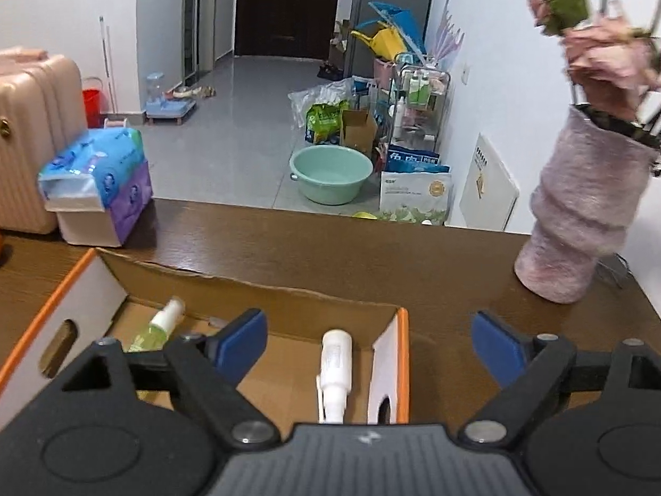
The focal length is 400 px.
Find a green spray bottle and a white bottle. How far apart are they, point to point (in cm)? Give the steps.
Green spray bottle: at (156, 330), depth ≈ 31.5 cm
White bottle: at (335, 369), depth ≈ 32.8 cm
Difference across the image ≈ 16.8 cm
Depth difference = 32.8 - 31.5 = 1.3 cm
Straight-line distance = √(difference across the image² + depth difference²) = √(16.8² + 1.3²) = 16.9 cm
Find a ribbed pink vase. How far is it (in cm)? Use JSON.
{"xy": [583, 211], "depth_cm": 38.5}
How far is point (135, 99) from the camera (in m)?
2.295
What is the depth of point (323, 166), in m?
1.987
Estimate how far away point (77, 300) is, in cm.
30.0
